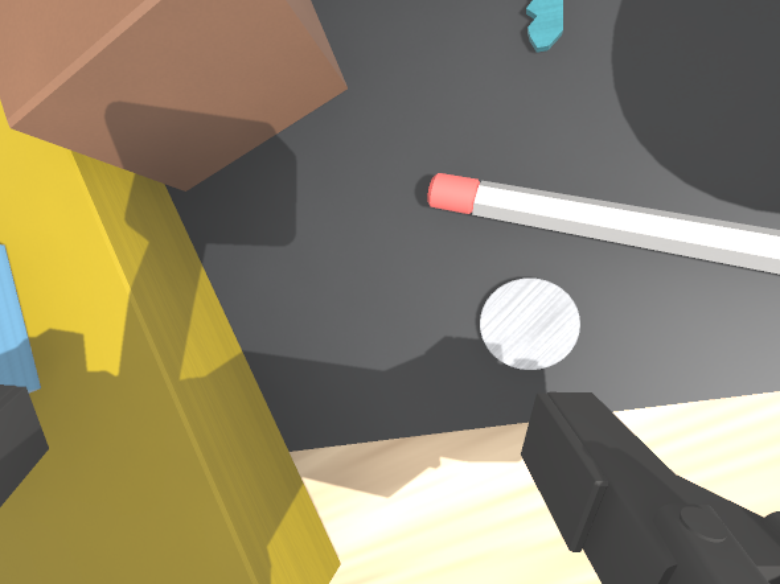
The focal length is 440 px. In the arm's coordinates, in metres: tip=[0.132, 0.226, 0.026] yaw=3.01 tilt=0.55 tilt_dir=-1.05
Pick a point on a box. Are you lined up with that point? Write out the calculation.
Box: pixel (124, 401)
Spot straight below the gripper: (355, 382)
Error right in the picture ~ -0.049 m
Error up in the picture ~ -0.002 m
Picture right, in the arm's axes = (cos(yaw), sin(yaw)) = (cos(3.01), sin(3.01)) = (-0.991, 0.131)
Picture up, in the arm's axes = (-sin(yaw), cos(yaw)) = (-0.131, -0.991)
Move = error right * picture right + error up * picture up = -0.049 * (-0.991, 0.131) + (-0.002) * (-0.131, -0.991) = (0.049, -0.004) m
New position = tip + move = (0.132, 0.226) + (0.049, -0.004) = (0.181, 0.222) m
Length of the move = sqrt(0.049**2 + (-0.004)**2) = 0.049 m
Lined up (within 0.02 m)? 0.049 >= 0.02, so no
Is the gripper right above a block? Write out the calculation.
Block: pixel (152, 57)
Spot straight below the gripper: (355, 382)
Error right in the picture ~ -0.029 m
Error up in the picture ~ 0.072 m
Picture right, in the arm's axes = (cos(yaw), sin(yaw)) = (cos(3.01), sin(3.01)) = (-0.991, 0.131)
Picture up, in the arm's axes = (-sin(yaw), cos(yaw)) = (-0.131, -0.991)
Move = error right * picture right + error up * picture up = -0.029 * (-0.991, 0.131) + 0.072 * (-0.131, -0.991) = (0.019, -0.075) m
New position = tip + move = (0.132, 0.226) + (0.019, -0.075) = (0.151, 0.151) m
Length of the move = sqrt(0.019**2 + (-0.075)**2) = 0.077 m
Lined up (within 0.02 m)? 0.077 >= 0.02, so no
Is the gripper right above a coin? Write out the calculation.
Coin: pixel (529, 324)
Spot straight below the gripper: (355, 382)
Error right in the picture ~ 0.045 m
Error up in the picture ~ 0.018 m
Picture right, in the arm's axes = (cos(yaw), sin(yaw)) = (cos(3.01), sin(3.01)) = (-0.991, 0.131)
Picture up, in the arm's axes = (-sin(yaw), cos(yaw)) = (-0.131, -0.991)
Move = error right * picture right + error up * picture up = 0.045 * (-0.991, 0.131) + 0.018 * (-0.131, -0.991) = (-0.047, -0.012) m
New position = tip + move = (0.132, 0.226) + (-0.047, -0.012) = (0.085, 0.214) m
Length of the move = sqrt((-0.047)**2 + (-0.012)**2) = 0.049 m
Lined up (within 0.02 m)? 0.049 >= 0.02, so no
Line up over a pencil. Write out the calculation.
Pencil: pixel (629, 225)
Spot straight below the gripper: (355, 382)
Error right in the picture ~ 0.064 m
Error up in the picture ~ 0.041 m
Picture right, in the arm's axes = (cos(yaw), sin(yaw)) = (cos(3.01), sin(3.01)) = (-0.991, 0.131)
Picture up, in the arm's axes = (-sin(yaw), cos(yaw)) = (-0.131, -0.991)
Move = error right * picture right + error up * picture up = 0.064 * (-0.991, 0.131) + 0.041 * (-0.131, -0.991) = (-0.069, -0.032) m
New position = tip + move = (0.132, 0.226) + (-0.069, -0.032) = (0.063, 0.194) m
Length of the move = sqrt((-0.069)**2 + (-0.032)**2) = 0.076 m
Lined up already (within 0.02 m)? 0.076 >= 0.02, so no
